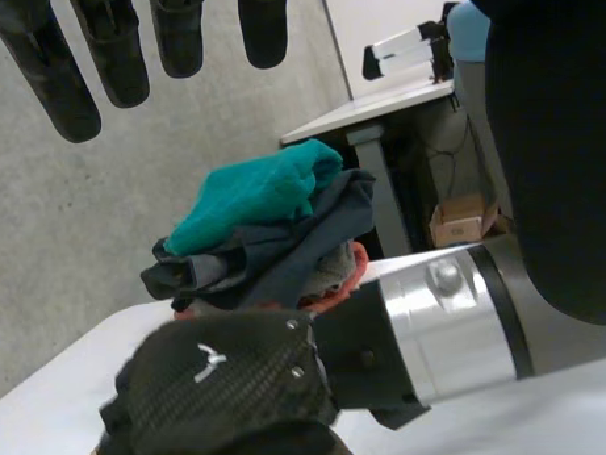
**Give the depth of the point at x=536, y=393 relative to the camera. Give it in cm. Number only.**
38.2

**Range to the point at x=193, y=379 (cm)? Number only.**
23.3

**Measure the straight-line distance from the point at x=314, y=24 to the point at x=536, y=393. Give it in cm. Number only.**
227.5

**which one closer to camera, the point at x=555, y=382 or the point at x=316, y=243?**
point at x=555, y=382

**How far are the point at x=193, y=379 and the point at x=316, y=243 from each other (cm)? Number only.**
33.8

